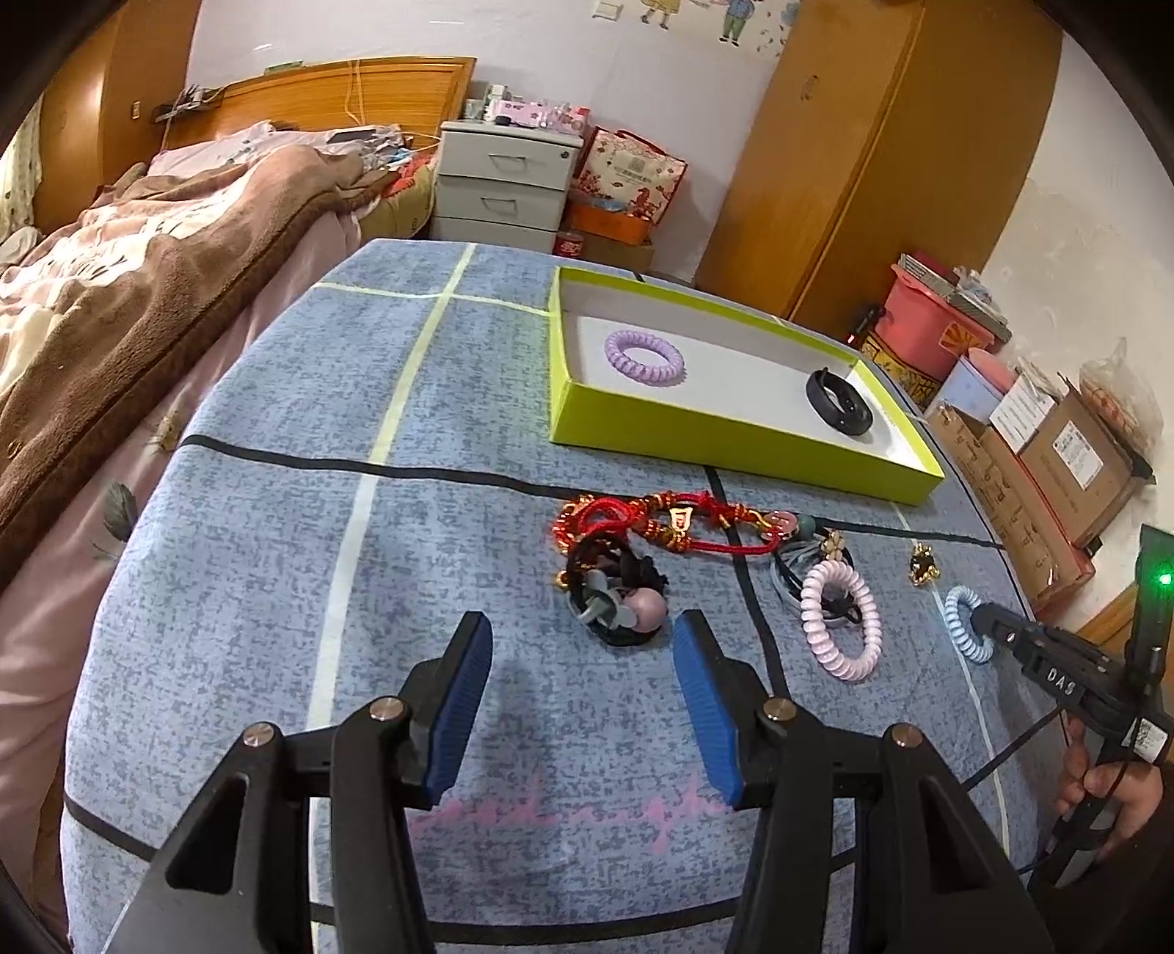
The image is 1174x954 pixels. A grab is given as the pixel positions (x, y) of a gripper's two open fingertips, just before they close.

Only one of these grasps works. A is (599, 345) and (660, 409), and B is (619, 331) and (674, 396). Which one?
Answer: B

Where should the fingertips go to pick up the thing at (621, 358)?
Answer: [[588, 339], [695, 382]]

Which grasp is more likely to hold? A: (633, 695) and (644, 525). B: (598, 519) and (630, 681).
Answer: A

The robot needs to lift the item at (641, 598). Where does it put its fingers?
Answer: [[558, 545], [669, 642]]

